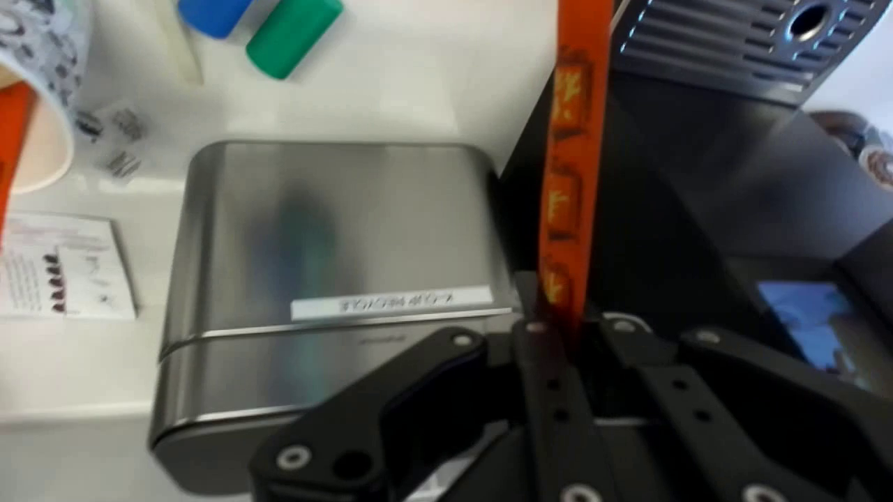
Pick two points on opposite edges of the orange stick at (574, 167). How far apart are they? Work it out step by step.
Real size ~ 1.4 cm
Opposite edges: (544, 165), (599, 170)
Apparent size = sqrt((599 - 544)**2 + (170 - 165)**2) = 55 px
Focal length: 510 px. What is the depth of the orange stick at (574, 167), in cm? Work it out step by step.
Depth = focal length * real size / apparent size = 510 * 1.4 / 55 = 13.0 cm
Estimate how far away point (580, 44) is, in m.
0.123
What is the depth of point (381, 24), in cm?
32.8
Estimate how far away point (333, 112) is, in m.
0.371
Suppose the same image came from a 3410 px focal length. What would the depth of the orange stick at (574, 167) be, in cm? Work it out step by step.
Depth = focal length * real size / apparent size = 3410 * 1.4 / 55 = 86.8 cm
